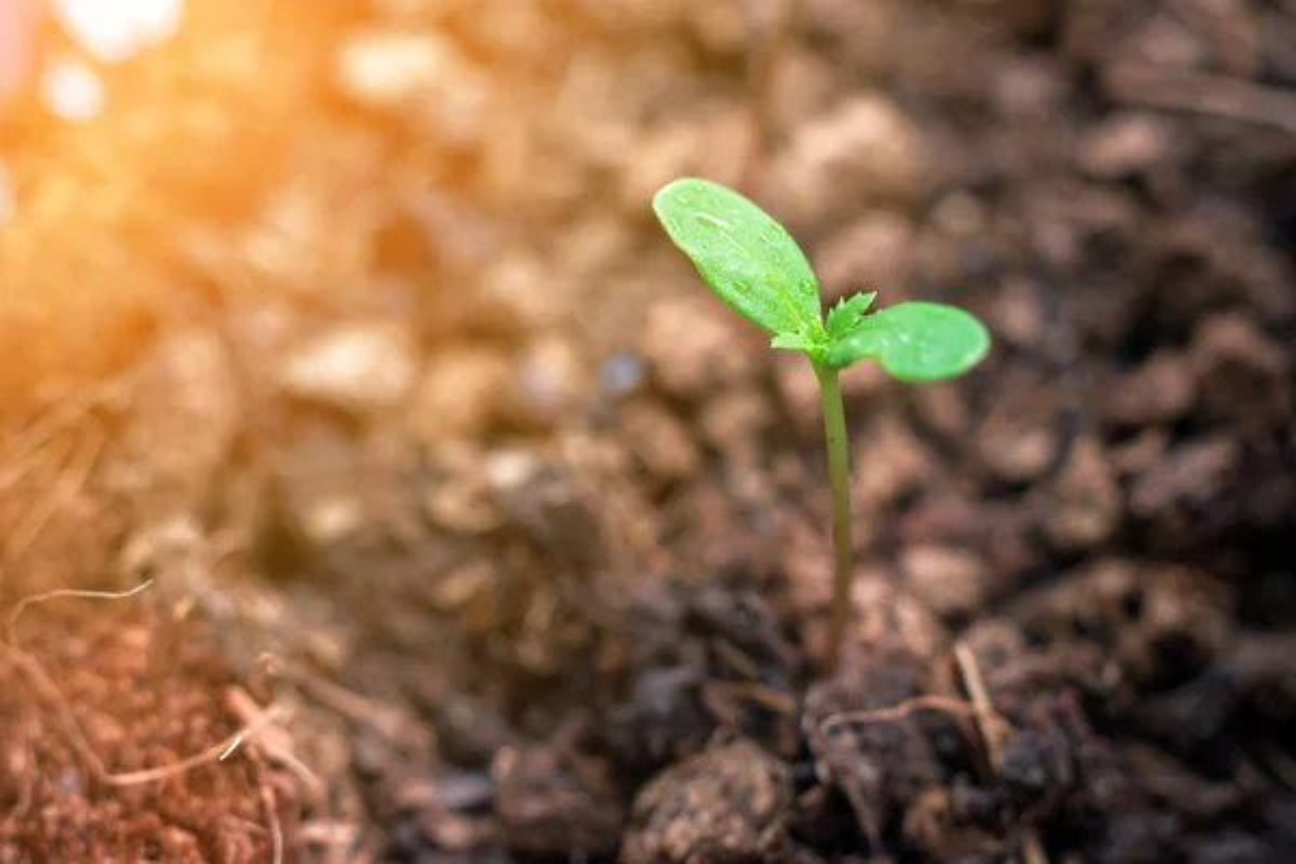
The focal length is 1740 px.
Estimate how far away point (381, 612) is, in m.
0.246
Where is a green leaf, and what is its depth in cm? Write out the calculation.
Location: (914, 342)
Edges: (828, 346), (988, 340)
Apparent size = √((988 − 828)² + (346 − 340)²) = 160 px
Actual size ≈ 1.7 cm
Depth = focal length × actual size / apparent size = 1740 × 1.7 / 160 = 18.5 cm
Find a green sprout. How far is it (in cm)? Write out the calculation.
Location: (804, 329)
Edges: (692, 178), (843, 636)
Apparent size = √((843 − 692)² + (636 − 178)²) = 482 px
Actual size ≈ 5.4 cm
Depth = focal length × actual size / apparent size = 1740 × 5.4 / 482 = 19.5 cm
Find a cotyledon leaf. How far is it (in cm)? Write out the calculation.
Location: (741, 255)
Edges: (668, 184), (819, 329)
Apparent size = √((819 − 668)² + (329 − 184)²) = 209 px
Actual size ≈ 2.4 cm
Depth = focal length × actual size / apparent size = 1740 × 2.4 / 209 = 20.0 cm
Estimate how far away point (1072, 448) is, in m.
0.257
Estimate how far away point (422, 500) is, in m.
0.256
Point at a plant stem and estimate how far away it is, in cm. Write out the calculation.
Location: (837, 508)
Edges: (832, 368), (834, 670)
Apparent size = √((834 − 832)² + (670 − 368)²) = 302 px
Actual size ≈ 3.5 cm
Depth = focal length × actual size / apparent size = 1740 × 3.5 / 302 = 20.2 cm
